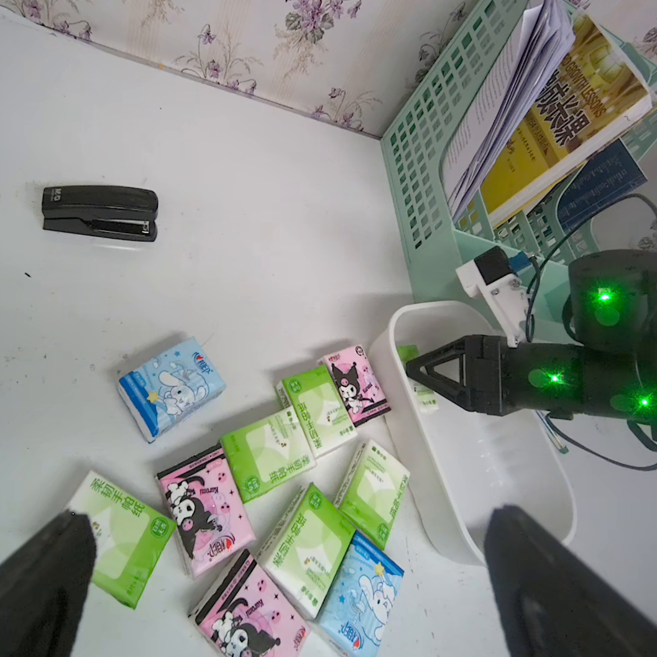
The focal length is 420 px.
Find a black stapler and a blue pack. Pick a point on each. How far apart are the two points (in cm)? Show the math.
Black stapler: pixel (111, 212), depth ~ 39.8 cm
Blue pack: pixel (178, 380), depth ~ 35.9 cm
Difference across the image ~ 16.0 cm
Depth difference = 39.8 - 35.9 = 3.9 cm
Straight-line distance = sqrt(difference across the image**2 + depth difference**2) = sqrt(16.0**2 + 3.9**2) = 16.5 cm
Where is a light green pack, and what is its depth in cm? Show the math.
Pixel: (302, 551)
Opposite edges: (275, 528), (337, 569)
Apparent size = sqrt((337 - 275)**2 + (569 - 528)**2) = 74 px
Real size ~ 5.7 cm
Distance = focal length * real size / apparent size = 420 * 5.7 / 74 = 32.4 cm
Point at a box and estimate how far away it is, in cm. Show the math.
Pixel: (372, 489)
Opposite edges: (358, 527), (387, 452)
Apparent size = sqrt((387 - 358)**2 + (527 - 452)**2) = 80 px
Real size ~ 7.0 cm
Distance = focal length * real size / apparent size = 420 * 7.0 / 80 = 36.8 cm
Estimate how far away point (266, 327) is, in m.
0.449
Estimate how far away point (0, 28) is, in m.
0.495
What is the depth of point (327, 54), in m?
0.639
